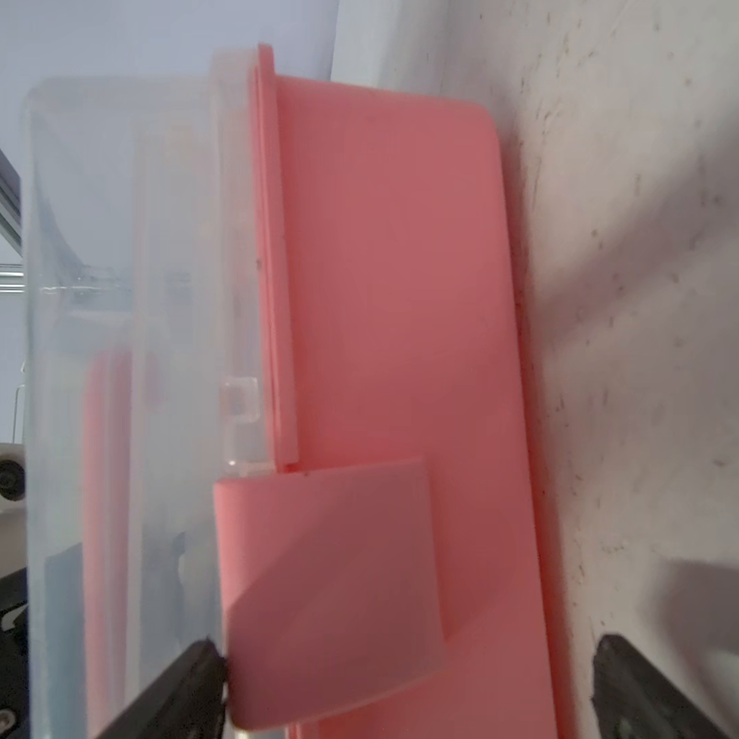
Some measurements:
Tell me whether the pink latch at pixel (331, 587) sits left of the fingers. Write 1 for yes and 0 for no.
1
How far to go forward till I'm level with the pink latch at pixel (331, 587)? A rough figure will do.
Roughly 1 cm.
